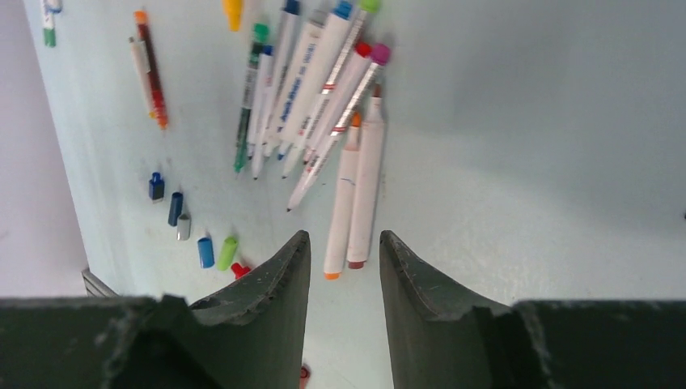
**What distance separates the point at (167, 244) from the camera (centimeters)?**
43.8 cm

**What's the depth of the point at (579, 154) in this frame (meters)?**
0.138 m

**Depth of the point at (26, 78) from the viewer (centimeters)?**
69.6 cm

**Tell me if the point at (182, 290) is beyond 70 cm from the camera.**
No

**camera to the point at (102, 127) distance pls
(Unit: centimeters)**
50.0 cm

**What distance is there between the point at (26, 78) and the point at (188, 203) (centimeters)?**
62.6 cm

